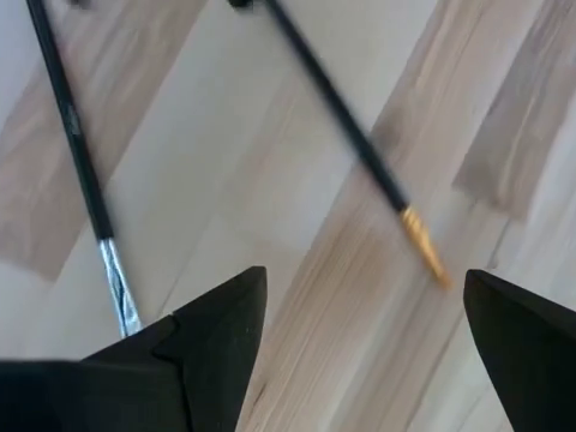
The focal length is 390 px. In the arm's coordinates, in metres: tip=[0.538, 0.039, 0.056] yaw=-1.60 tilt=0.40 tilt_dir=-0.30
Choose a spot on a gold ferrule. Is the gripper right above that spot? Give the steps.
Gold ferrule: at (417, 229)
Going straight down, the gripper lands at: (338, 263)
Offset right in the image ≈ 0.035 m
Offset up in the image ≈ 0.015 m
Image right, in the arm's axes = (cos(yaw), sin(yaw)) = (cos(-1.60), sin(-1.60)) = (-0.029, -1.000)
Image up, in the arm's axes = (-sin(yaw), cos(yaw)) = (1.000, -0.029)
Move = offset right × image right + offset up × image up = 0.035 × (-0.029, -1.000) + 0.015 × (1.000, -0.029) = (0.014, -0.035) m
Goal = tip + move = (0.538, 0.039) + (0.014, -0.035) = (0.552, 0.004) m
Distance to move = √(0.014² + (-0.035)²) = 0.038 m
Lined up (within 0.02 m)? 0.038 ≥ 0.02, so no
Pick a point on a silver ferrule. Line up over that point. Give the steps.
Silver ferrule: at (126, 310)
Going straight down, the gripper lands at: (338, 263)
Offset right in the image ≈ -0.089 m
Offset up in the image ≈ -0.020 m
Image right, in the arm's axes = (cos(yaw), sin(yaw)) = (cos(-1.60), sin(-1.60)) = (-0.029, -1.000)
Image up, in the arm's axes = (-sin(yaw), cos(yaw)) = (1.000, -0.029)
Move = offset right × image right + offset up × image up = -0.089 × (-0.029, -1.000) + (-0.020) × (1.000, -0.029) = (-0.017, 0.090) m
Goal = tip + move = (0.538, 0.039) + (-0.017, 0.090) = (0.521, 0.129) m
Distance to move = √((-0.017)² + 0.090²) = 0.092 m
Lined up before moving (within 0.02 m)? 0.092 ≥ 0.02, so no
